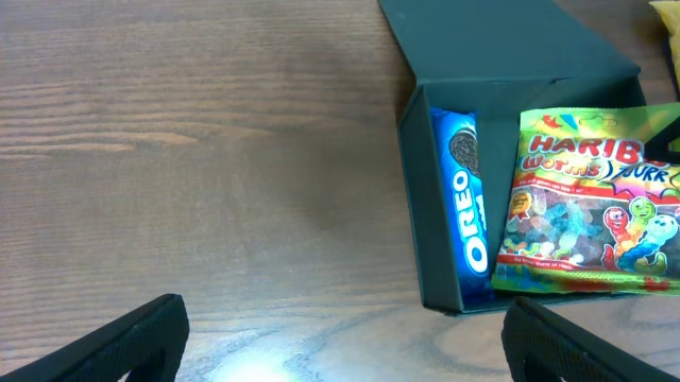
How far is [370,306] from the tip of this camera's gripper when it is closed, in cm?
22.8

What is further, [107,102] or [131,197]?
[107,102]

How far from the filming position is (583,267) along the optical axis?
288 millimetres

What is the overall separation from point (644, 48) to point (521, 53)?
22.1 centimetres

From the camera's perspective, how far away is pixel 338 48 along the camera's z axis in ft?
1.225

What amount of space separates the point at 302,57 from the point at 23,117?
0.906 feet

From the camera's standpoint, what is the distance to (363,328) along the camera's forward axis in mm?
306

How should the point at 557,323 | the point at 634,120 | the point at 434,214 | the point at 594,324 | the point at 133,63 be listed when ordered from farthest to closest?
the point at 133,63 → the point at 594,324 → the point at 634,120 → the point at 434,214 → the point at 557,323

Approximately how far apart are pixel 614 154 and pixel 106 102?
18.78 inches

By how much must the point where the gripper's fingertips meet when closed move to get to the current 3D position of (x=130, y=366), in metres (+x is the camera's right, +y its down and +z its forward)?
(-0.044, 0.003, -0.023)

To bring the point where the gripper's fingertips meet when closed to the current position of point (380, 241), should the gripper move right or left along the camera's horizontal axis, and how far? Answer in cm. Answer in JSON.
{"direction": "right", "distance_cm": 3.7}

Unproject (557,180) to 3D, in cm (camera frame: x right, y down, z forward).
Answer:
(19.7, -1.0, 31.3)

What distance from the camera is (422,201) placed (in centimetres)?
30.1

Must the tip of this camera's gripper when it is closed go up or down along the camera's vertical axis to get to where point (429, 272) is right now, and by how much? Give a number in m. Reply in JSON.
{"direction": "down", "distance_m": 0.035}

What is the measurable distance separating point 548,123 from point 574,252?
12.7 cm

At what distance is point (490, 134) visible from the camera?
360 mm

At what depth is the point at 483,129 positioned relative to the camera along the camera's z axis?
360mm

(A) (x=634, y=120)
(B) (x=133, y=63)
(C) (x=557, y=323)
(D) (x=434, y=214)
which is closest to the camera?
(C) (x=557, y=323)

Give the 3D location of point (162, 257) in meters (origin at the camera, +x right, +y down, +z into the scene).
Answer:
(-0.161, 0.059, 0.307)

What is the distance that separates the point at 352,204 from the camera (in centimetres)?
33.2

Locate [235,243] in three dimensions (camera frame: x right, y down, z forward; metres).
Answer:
(-0.098, 0.048, 0.315)

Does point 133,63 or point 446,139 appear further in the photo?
point 133,63

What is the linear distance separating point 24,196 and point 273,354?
0.878 ft

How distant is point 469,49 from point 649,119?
0.528ft

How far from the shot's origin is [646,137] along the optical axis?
0.950 ft

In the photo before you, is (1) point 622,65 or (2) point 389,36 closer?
(1) point 622,65

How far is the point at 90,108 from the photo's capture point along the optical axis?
336 millimetres
